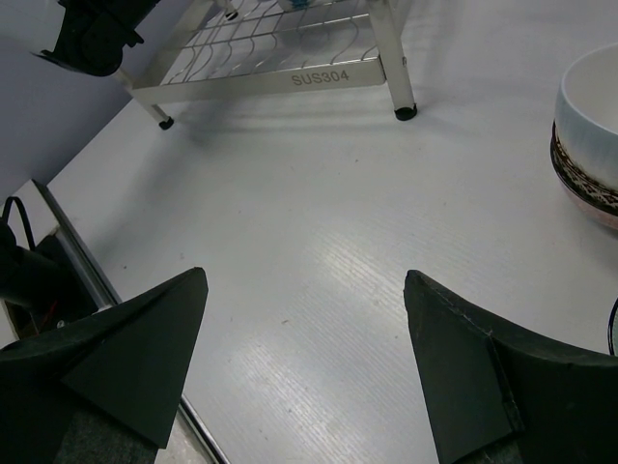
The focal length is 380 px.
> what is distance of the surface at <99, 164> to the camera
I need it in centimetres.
The surface at <99, 164> sits 61.1 centimetres from the camera.
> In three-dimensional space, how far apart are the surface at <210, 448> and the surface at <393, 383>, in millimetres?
The distance from the surface at <210, 448> to the surface at <393, 383> is 159 millimetres.
